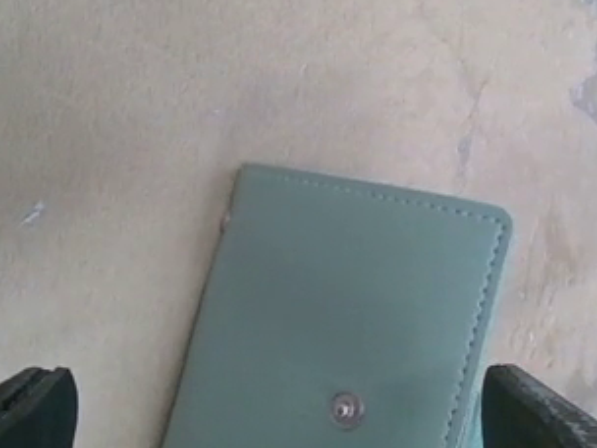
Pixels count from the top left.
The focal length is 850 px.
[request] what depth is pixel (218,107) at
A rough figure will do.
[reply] 23 centimeters
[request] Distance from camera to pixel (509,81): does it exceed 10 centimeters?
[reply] yes
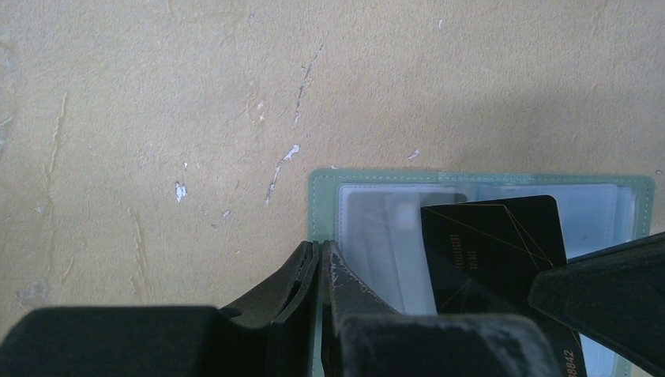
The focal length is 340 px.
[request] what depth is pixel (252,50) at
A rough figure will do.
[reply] 15 centimeters
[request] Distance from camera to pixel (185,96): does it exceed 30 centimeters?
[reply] no
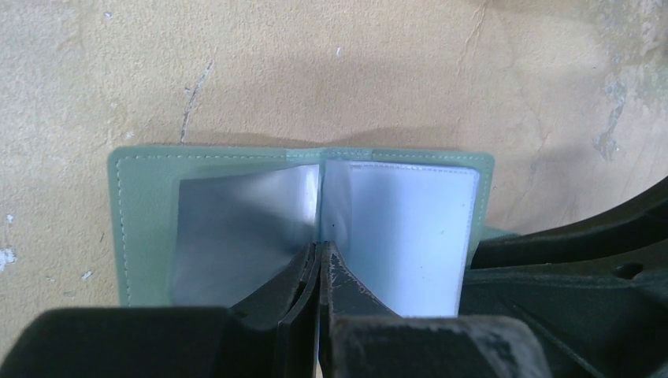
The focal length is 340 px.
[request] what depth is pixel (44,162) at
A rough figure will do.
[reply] 11 centimeters
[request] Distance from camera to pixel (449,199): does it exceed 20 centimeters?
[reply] no
